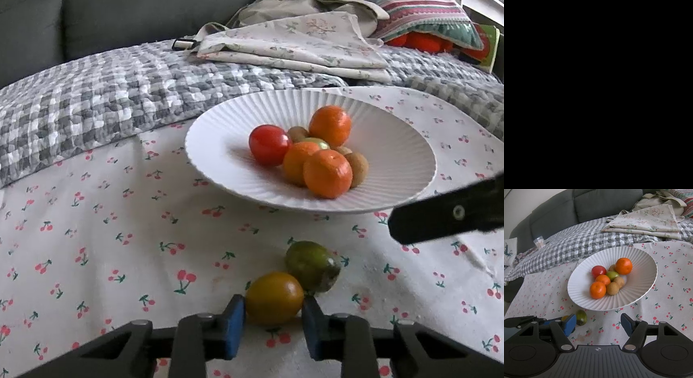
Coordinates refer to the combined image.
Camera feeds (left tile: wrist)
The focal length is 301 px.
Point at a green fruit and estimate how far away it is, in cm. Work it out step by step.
Pixel: (312, 266)
Opposite edges: (292, 243), (331, 287)
Apparent size = √((331 - 292)² + (287 - 243)²) = 59 px
Real size ≈ 3.5 cm
Depth = focal length · real size / apparent size = 301 · 3.5 / 59 = 17.9 cm
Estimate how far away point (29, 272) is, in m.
0.18
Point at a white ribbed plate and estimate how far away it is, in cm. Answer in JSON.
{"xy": [214, 162], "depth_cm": 21.9}
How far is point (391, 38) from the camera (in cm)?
53.3
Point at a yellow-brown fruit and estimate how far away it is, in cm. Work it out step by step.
Pixel: (274, 298)
Opposite edges: (264, 275), (283, 324)
Apparent size = √((283 - 264)² + (324 - 275)²) = 53 px
Real size ≈ 2.7 cm
Depth = focal length · real size / apparent size = 301 · 2.7 / 53 = 15.3 cm
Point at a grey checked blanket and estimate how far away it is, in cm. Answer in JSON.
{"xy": [97, 90], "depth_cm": 30.4}
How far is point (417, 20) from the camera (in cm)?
46.4
